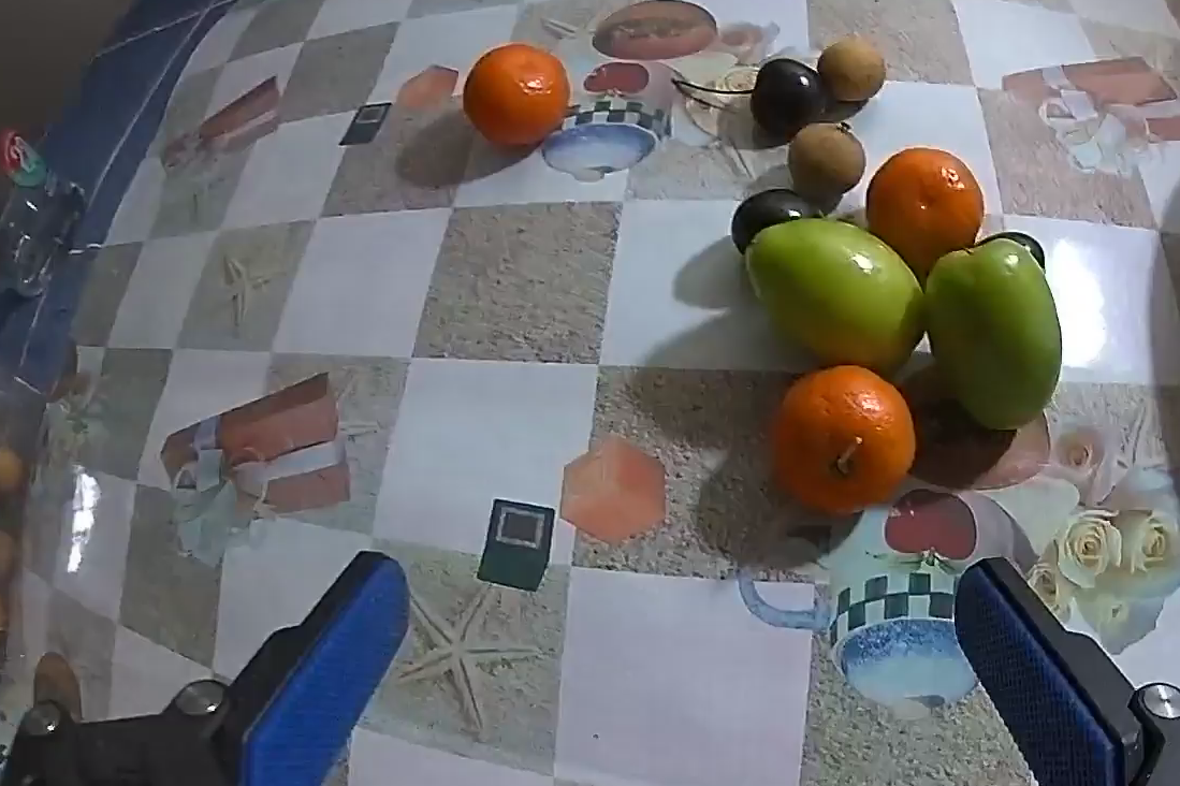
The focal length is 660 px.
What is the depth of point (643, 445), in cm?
19.0
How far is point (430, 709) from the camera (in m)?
0.165
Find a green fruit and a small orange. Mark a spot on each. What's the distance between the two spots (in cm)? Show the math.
Green fruit: at (828, 284), depth ≈ 16.2 cm
Small orange: at (923, 197), depth ≈ 17.8 cm
Difference across the image ≈ 4.4 cm
Depth difference = 17.8 − 16.2 = 1.6 cm
Total distance = √(difference across the image² + depth difference²) = √(4.4² + 1.6²) = 4.7 cm
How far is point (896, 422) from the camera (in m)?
0.154
